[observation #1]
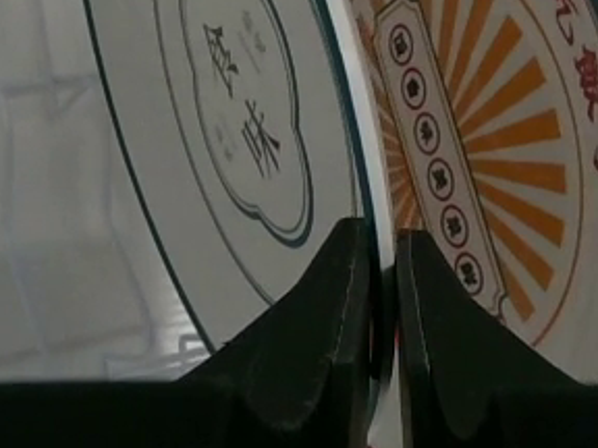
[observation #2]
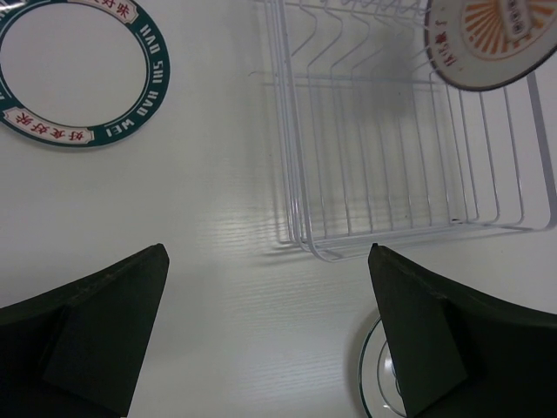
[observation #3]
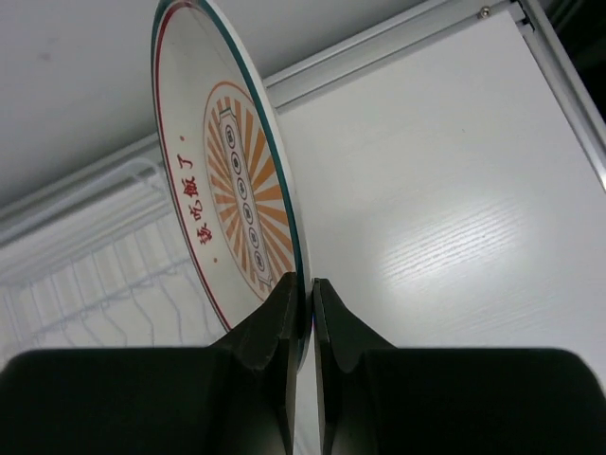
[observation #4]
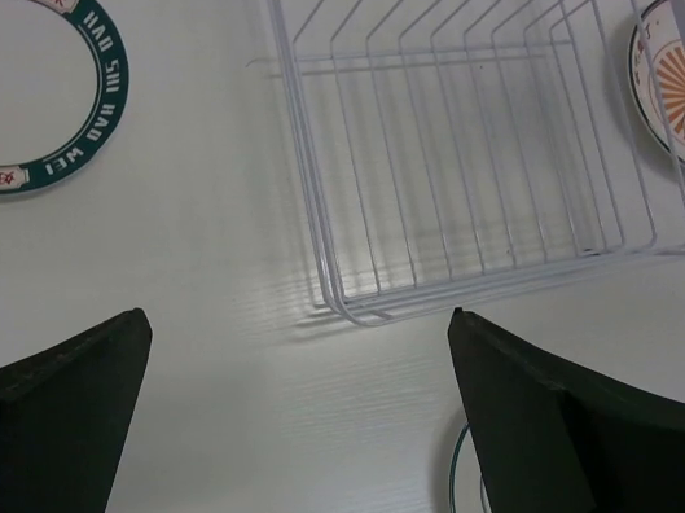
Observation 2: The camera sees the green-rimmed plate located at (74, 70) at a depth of 34.3 centimeters.
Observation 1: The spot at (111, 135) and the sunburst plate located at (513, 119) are 19.4 centimeters apart.
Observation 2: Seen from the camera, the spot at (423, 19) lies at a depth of 49.6 centimeters.
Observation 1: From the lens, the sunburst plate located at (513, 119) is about 16.7 centimeters away.
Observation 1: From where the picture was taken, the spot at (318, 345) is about 9.2 centimeters away.
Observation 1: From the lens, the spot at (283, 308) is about 10.3 centimeters away.
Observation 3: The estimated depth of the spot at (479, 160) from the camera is 40.0 centimeters.
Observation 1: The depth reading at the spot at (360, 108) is 12.1 centimeters.
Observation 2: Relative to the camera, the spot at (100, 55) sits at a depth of 35.2 centimeters.
